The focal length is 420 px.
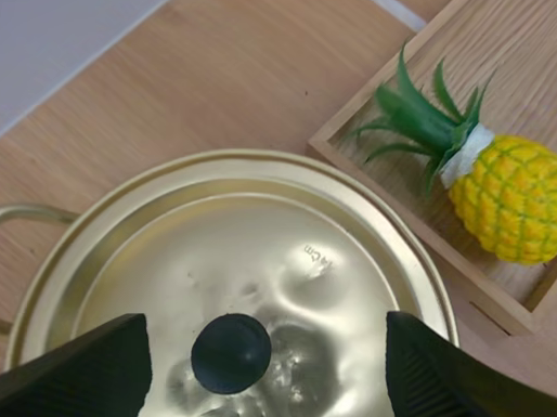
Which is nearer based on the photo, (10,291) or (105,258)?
(105,258)

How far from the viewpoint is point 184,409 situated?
155 millimetres

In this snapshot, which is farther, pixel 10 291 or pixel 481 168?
pixel 10 291

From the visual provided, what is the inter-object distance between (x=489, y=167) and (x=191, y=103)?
0.183 meters

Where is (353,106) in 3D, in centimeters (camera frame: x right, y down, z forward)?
(4.5, -6.0, 25.0)

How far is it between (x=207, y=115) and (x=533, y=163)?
0.189 metres

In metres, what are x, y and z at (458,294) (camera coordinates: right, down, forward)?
(0.106, 0.050, 0.239)

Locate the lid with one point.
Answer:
[326, 260]

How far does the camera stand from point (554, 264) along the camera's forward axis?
231mm

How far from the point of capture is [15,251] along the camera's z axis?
251 millimetres

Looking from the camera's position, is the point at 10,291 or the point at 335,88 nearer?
the point at 10,291

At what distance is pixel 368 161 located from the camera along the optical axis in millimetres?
254

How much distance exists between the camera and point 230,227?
181 mm

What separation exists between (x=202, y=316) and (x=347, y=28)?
223 mm

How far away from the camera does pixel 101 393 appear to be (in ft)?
0.316

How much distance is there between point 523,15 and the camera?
28.3 cm

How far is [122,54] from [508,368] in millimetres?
308

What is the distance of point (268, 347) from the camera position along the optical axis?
0.150 metres
